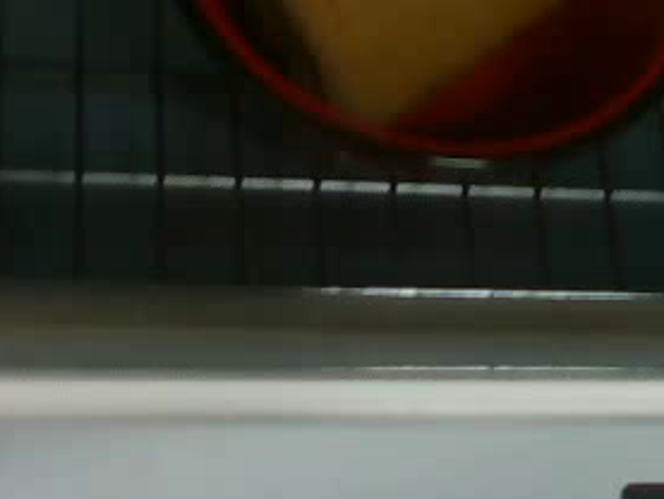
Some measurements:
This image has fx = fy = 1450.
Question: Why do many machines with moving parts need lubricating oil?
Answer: Oil reduces friction and wear between the parts that rub together.

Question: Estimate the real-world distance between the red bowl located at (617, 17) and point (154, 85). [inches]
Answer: around 6.3 inches

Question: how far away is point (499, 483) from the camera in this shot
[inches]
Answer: around 18.3 inches

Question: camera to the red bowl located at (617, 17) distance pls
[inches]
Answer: around 16.8 inches

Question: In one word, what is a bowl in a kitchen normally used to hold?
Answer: Food

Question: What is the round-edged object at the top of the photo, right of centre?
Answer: A red-rimmed bowl or similar container

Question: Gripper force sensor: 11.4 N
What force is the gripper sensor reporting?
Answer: 11.4 N

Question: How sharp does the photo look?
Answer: Blurry and low in detail

